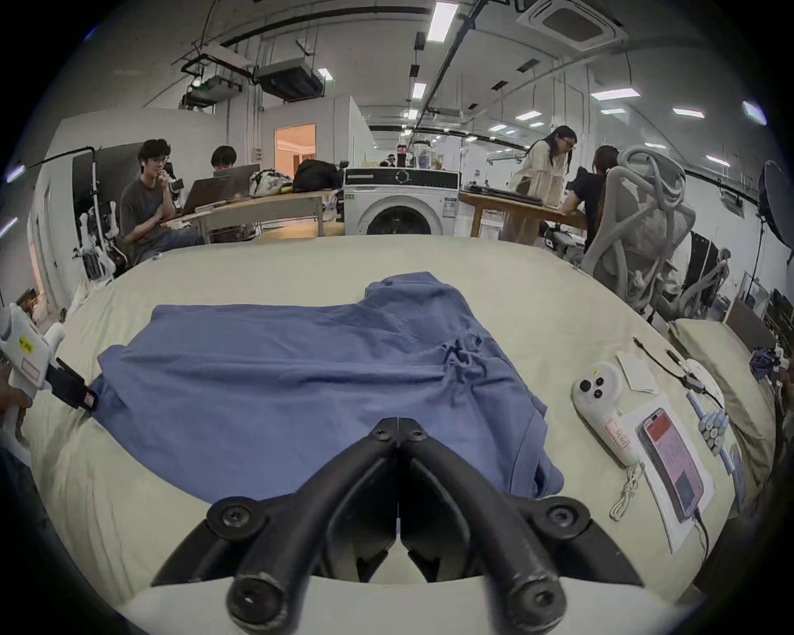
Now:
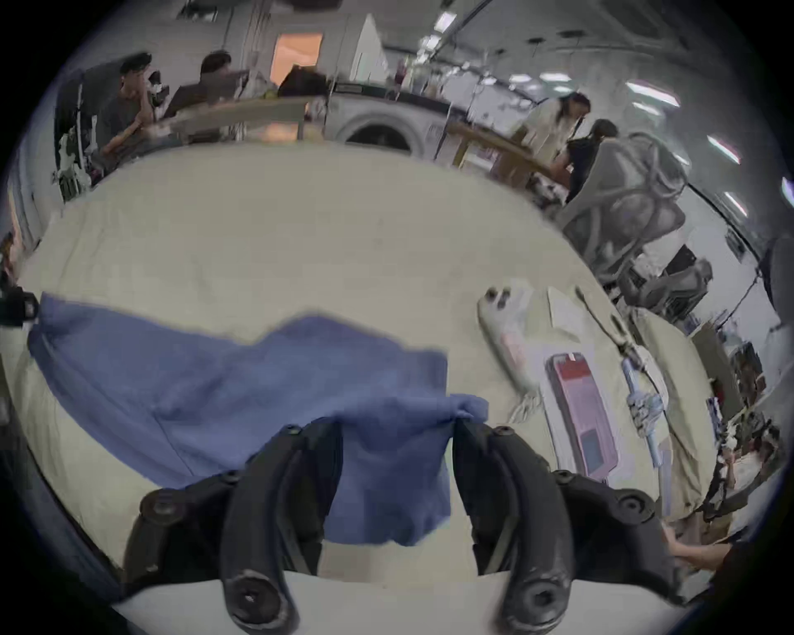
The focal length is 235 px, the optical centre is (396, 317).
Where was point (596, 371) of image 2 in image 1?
[674, 417]
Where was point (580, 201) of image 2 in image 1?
[601, 239]
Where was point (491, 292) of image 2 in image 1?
[584, 384]
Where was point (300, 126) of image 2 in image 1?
[319, 221]
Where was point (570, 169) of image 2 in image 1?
[581, 208]
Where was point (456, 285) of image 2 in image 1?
[547, 381]
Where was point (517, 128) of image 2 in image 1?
[519, 181]
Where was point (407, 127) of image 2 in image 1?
[422, 205]
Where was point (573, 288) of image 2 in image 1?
[632, 340]
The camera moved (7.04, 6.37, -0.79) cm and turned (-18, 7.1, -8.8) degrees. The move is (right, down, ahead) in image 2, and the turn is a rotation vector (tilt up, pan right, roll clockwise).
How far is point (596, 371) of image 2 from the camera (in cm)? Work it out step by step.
Same point in image 1: (674, 417)
Lens distortion: too large to triangulate
Depth by eye ≈ 25.9 cm
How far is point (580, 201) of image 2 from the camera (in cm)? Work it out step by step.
Same point in image 1: (601, 239)
Lens distortion: too large to triangulate
Depth by eye ≈ 69.4 cm
